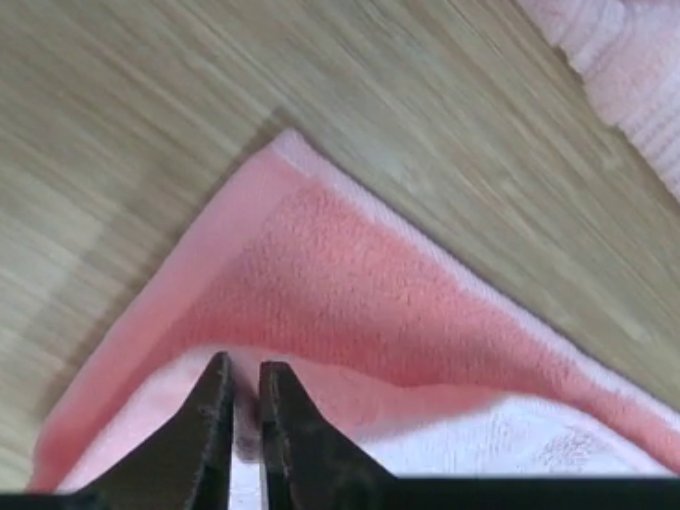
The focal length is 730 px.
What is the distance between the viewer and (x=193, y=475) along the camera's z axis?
0.085 m

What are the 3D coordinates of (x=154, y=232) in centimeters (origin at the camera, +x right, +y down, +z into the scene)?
(-4.7, -0.6, 18.1)

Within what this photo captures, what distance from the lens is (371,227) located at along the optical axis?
0.195 meters

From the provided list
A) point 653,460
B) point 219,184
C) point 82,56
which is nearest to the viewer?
point 82,56

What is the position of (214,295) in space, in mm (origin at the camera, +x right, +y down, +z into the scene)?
(-34, 11, 191)

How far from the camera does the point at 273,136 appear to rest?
17.9cm

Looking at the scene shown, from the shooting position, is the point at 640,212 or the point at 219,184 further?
the point at 640,212

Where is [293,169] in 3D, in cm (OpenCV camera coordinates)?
(-1.2, -2.1, 17.9)

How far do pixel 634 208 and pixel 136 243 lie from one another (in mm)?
140

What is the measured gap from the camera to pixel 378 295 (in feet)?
0.675

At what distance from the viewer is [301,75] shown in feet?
0.569

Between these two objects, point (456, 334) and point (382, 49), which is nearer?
point (382, 49)

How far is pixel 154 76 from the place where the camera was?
0.164 meters

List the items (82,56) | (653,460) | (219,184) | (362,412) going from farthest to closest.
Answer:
(653,460) > (362,412) > (219,184) > (82,56)

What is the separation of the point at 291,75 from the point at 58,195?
0.063m

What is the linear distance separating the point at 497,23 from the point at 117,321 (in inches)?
4.77

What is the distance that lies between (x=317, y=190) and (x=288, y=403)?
7.9 centimetres

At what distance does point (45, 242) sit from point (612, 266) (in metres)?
0.161

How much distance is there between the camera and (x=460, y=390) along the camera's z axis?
0.740ft

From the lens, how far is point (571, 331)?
0.760 feet

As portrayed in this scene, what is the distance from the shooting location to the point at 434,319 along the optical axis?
8.41 inches

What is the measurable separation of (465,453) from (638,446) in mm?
70

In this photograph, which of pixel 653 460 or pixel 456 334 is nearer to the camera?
pixel 456 334
